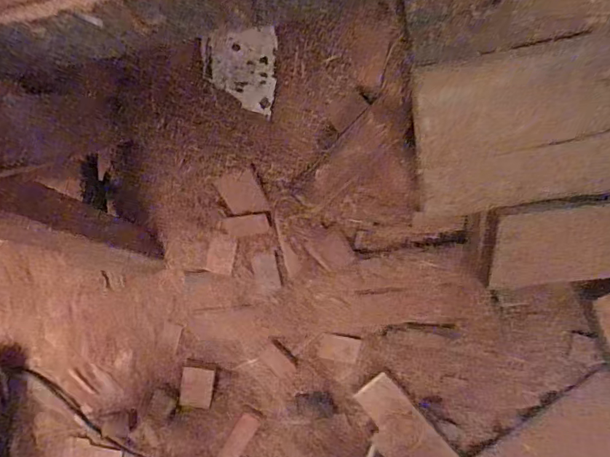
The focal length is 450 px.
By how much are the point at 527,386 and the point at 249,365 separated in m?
0.475

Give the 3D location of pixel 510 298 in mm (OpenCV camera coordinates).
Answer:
(326, 111, 726)

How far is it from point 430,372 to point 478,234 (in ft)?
0.892

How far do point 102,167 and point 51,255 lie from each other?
0.963ft

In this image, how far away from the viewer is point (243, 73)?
571 mm

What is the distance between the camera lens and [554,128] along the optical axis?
557mm

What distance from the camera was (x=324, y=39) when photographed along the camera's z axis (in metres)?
0.575

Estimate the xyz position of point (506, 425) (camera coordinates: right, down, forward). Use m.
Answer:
(0.337, 0.331, 0.764)

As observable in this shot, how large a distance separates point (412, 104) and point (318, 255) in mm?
261

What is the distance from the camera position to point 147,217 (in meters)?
0.709

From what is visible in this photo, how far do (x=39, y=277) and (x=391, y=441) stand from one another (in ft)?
2.379

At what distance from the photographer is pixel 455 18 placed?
1.704 ft

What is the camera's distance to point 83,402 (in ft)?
2.769

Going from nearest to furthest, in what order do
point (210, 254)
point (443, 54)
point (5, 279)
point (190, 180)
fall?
point (443, 54) < point (190, 180) < point (210, 254) < point (5, 279)

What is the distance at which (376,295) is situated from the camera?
0.726m

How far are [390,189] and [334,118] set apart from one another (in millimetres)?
142

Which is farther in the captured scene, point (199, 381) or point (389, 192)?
point (199, 381)

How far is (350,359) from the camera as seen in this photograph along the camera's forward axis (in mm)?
778

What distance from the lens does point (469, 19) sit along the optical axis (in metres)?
0.515

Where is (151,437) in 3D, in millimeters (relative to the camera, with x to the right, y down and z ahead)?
(-276, 376, 817)

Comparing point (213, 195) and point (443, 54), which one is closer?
point (443, 54)

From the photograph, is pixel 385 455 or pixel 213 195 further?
pixel 385 455

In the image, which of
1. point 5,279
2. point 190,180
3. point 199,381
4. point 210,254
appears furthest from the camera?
point 5,279
